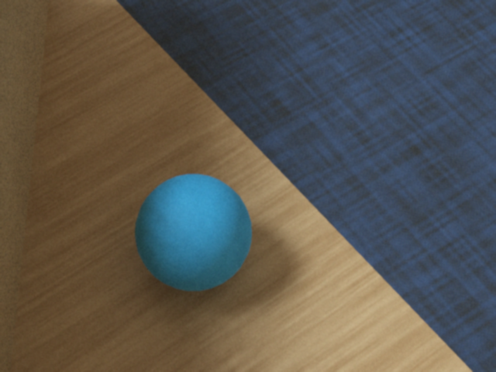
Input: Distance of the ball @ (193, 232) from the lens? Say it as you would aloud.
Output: Fifty-six centimetres.
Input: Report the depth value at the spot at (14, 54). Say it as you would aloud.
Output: Fifty-nine centimetres.
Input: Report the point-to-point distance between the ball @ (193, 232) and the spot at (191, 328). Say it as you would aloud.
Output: Six centimetres.
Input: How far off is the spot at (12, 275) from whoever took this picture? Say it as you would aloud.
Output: Fifty-eight centimetres.
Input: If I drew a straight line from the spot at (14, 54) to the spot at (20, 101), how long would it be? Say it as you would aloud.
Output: Three centimetres.
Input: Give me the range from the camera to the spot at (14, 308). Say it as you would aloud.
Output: Fifty-nine centimetres.
